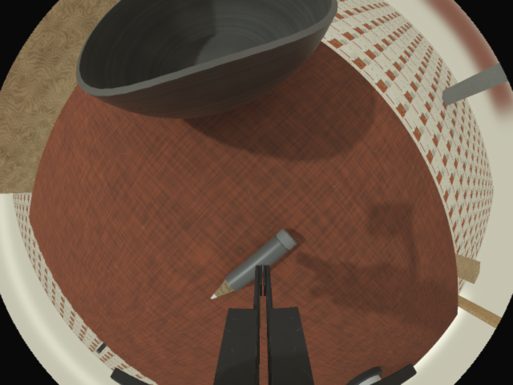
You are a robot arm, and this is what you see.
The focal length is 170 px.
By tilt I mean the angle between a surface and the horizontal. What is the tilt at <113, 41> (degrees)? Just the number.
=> 81
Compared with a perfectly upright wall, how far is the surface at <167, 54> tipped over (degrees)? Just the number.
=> 38
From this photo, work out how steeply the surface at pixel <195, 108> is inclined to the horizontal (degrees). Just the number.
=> 79
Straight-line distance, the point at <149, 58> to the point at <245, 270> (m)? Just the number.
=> 0.237
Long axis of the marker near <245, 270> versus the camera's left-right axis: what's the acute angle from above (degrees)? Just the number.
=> 42
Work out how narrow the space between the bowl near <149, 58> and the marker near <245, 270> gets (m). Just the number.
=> 0.101
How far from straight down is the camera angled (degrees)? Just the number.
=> 2
